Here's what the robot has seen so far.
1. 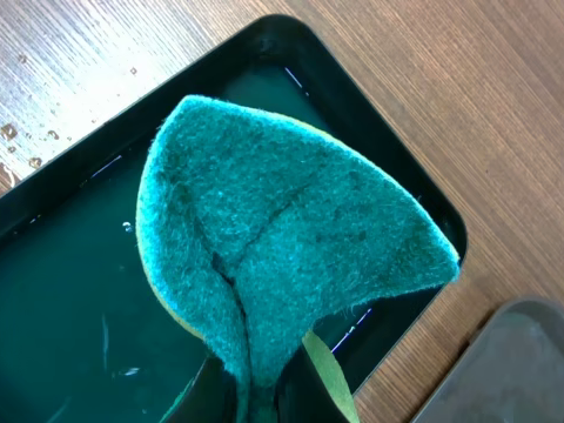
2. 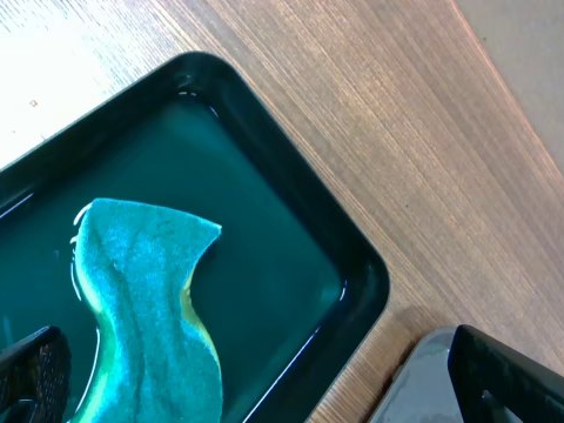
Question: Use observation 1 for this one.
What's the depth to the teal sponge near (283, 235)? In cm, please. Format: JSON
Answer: {"answer_cm": 8.4}

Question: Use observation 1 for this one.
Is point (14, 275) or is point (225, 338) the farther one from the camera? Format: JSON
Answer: {"answer": "point (14, 275)"}

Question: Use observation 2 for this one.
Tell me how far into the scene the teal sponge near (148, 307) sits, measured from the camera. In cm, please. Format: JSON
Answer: {"answer_cm": 17.5}

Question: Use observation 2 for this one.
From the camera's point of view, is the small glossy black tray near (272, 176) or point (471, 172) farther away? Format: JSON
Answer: {"answer": "point (471, 172)"}

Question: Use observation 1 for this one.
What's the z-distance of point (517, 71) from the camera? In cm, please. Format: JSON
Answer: {"answer_cm": 33.2}

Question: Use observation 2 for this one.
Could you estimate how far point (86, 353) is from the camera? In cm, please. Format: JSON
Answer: {"answer_cm": 18.9}

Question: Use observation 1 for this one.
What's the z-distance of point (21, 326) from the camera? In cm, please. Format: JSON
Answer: {"answer_cm": 18.9}

